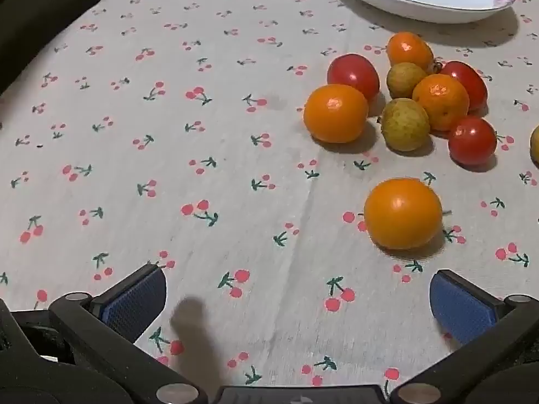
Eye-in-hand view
[request] Where would you grab the cherry-print cloth at 153,136, its right or left side, to pull it in toward the middle of the image?
[reply] right
[request] If the arm reached for the image centre instead of the orange at 400,211, which way would it need to shift to reach the orange at 400,211, right or left?
[reply] right
